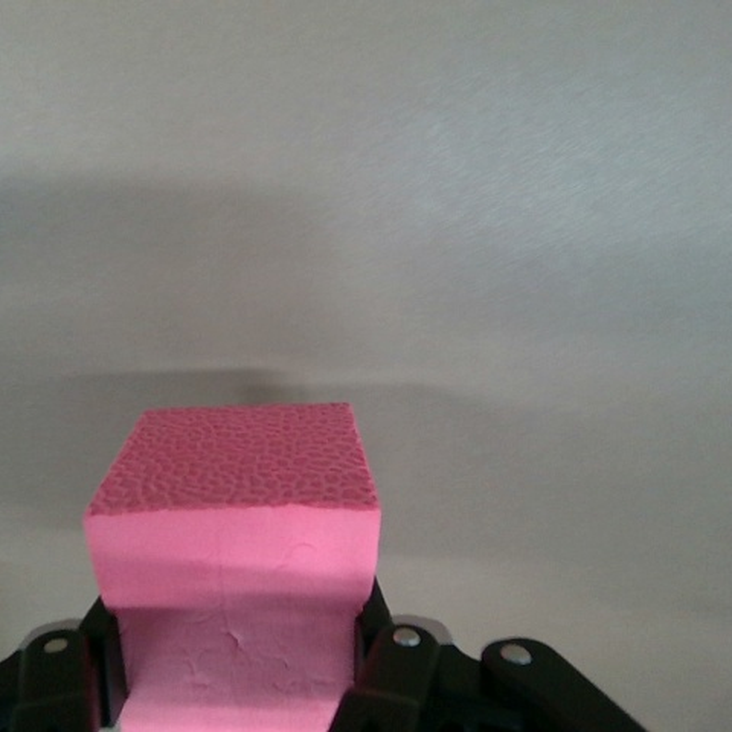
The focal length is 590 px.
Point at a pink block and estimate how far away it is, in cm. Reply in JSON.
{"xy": [231, 519], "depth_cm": 11.7}
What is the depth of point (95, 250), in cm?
20.5
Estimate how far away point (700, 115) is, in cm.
19.2
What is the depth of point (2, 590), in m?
0.241
